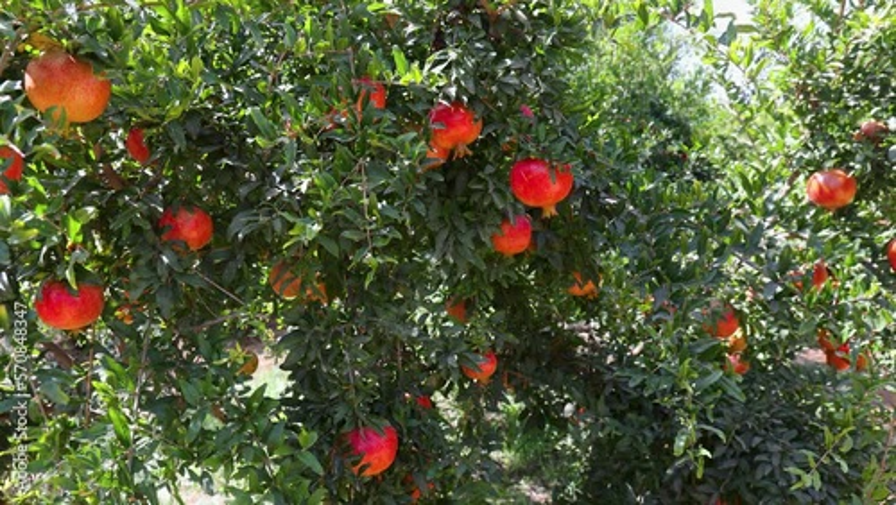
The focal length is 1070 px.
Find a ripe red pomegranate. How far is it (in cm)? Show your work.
Location: (67, 86)
Edges: (25, 68), (106, 104)
Span in pixels = √((106 − 25)² + (104 − 68)²) = 89 px
Physical span ≈ 9.2 cm
Distance = focal length × physical span / span in pixels = 1070 × 9.2 / 89 = 110.6 cm
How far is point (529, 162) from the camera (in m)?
1.381
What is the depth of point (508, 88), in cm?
136.0
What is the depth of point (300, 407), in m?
1.461
